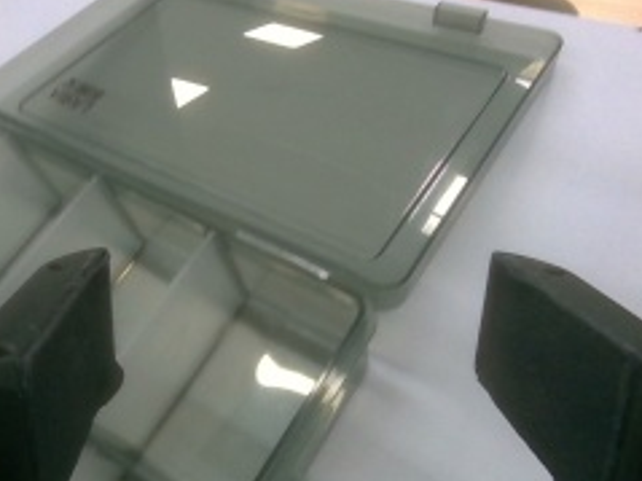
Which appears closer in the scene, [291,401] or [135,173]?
[291,401]

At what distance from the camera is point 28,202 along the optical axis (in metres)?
0.214

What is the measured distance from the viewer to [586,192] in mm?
203

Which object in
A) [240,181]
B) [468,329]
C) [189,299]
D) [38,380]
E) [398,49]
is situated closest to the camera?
[38,380]

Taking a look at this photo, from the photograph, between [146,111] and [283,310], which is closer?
[283,310]

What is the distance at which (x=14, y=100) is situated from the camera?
27.0cm

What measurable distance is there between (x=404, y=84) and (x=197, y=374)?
0.138 metres

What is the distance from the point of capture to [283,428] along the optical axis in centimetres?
17.2

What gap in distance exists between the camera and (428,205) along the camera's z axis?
207 millimetres

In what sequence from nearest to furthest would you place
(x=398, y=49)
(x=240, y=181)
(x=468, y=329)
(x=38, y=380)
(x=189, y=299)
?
1. (x=38, y=380)
2. (x=189, y=299)
3. (x=468, y=329)
4. (x=240, y=181)
5. (x=398, y=49)

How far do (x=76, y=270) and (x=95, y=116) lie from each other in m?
0.192

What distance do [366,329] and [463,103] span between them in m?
0.117

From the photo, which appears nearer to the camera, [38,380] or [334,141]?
[38,380]

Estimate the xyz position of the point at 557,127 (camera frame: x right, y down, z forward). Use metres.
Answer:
(0.082, -0.040, 0.218)

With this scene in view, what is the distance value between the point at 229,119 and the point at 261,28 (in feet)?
0.180

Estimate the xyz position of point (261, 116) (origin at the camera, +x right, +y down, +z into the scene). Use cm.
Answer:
(-2.5, -5.1, 23.9)

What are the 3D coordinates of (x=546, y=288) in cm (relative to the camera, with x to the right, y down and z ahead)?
(3.1, 0.7, 8.6)

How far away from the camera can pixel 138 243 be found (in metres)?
0.207

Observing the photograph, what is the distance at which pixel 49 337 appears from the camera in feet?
0.220

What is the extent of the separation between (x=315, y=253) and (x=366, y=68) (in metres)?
0.090

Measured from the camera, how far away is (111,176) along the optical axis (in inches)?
6.94

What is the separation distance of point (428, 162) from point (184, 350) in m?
0.109

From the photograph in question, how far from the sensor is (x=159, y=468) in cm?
16.9
